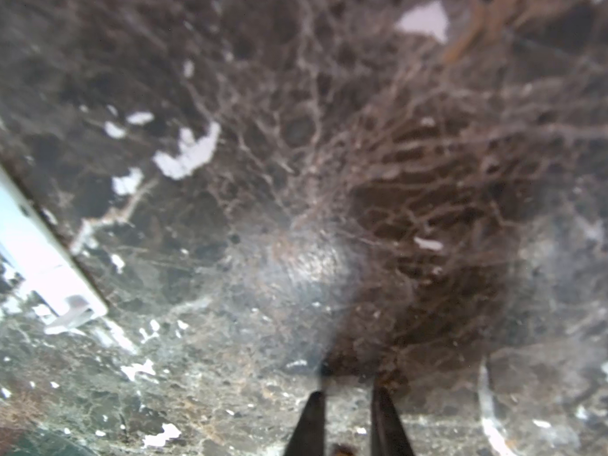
After a vertical flip (top swapped with bottom), which half of the image would the part of the white cover @ (14, 228) be in, right or left? Answer: left
Which direction, right or left, would a camera pan that heads away from the white cover @ (14, 228)? Answer: right
